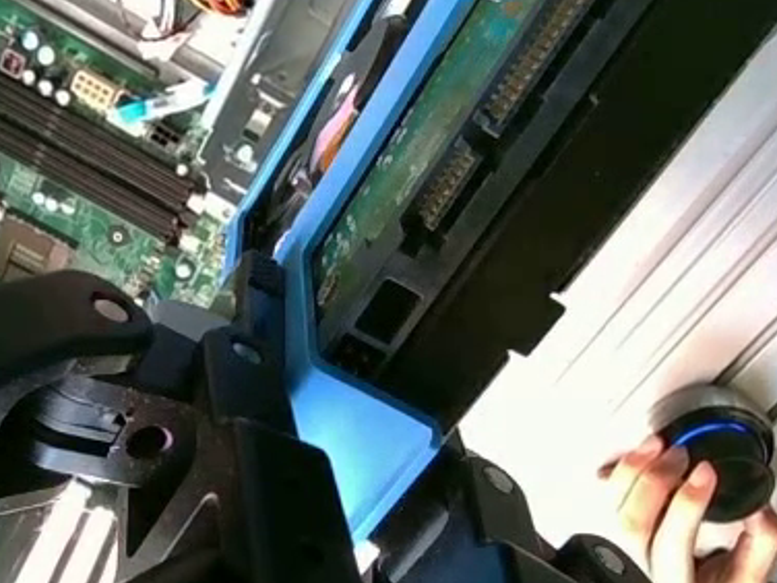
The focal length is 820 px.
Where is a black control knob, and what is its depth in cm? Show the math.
Position in the image: (713, 420)
Endpoints: (688, 386), (760, 507)
Apparent span = sqrt((760 - 688)**2 + (507 - 386)**2) = 141 px
True span ~ 7.5 cm
Depth = focal length * true span / apparent span = 820 * 7.5 / 141 = 43.6 cm
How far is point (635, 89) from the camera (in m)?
0.100
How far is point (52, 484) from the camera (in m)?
0.108
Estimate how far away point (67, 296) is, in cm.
10.8
